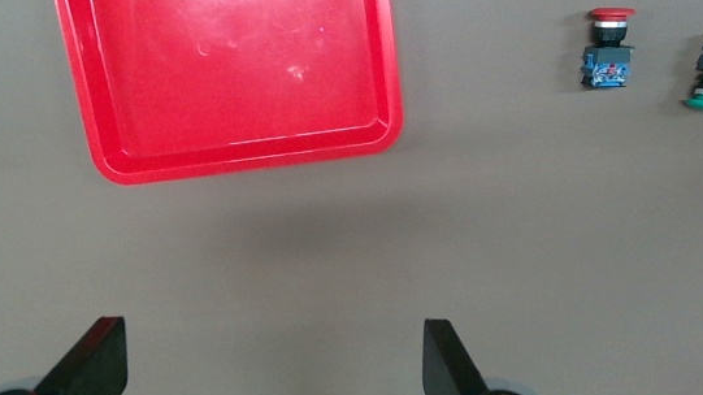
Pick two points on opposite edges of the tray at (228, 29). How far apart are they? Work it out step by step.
True span: about 32.8 cm
Edges: (70, 62), (390, 13)
Span in the image = sqrt((390 - 70)^2 + (62 - 13)^2) = 324 px
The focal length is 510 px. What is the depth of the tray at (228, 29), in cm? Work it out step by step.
Depth = focal length * true span / span in the image = 510 * 32.8 / 324 = 51.6 cm
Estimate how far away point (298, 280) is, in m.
0.584
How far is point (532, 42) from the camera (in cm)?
51.9
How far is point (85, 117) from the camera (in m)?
0.532
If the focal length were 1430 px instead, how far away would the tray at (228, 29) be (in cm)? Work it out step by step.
Depth = focal length * true span / span in the image = 1430 * 32.8 / 324 = 144.8 cm
